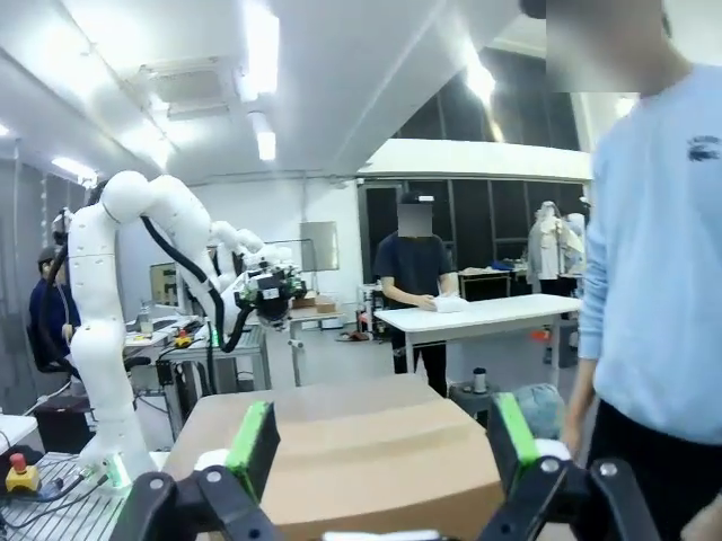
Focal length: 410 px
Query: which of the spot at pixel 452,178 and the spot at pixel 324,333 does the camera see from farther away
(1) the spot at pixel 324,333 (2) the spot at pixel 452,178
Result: (2)
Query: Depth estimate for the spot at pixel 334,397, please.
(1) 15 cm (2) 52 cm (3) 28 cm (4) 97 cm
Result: (4)
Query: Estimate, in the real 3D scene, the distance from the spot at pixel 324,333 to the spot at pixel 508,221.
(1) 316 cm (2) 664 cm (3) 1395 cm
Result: (1)
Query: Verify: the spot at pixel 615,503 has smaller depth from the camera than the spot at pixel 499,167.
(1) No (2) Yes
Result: (2)
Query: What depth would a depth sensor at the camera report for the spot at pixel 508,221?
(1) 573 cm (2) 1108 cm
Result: (1)
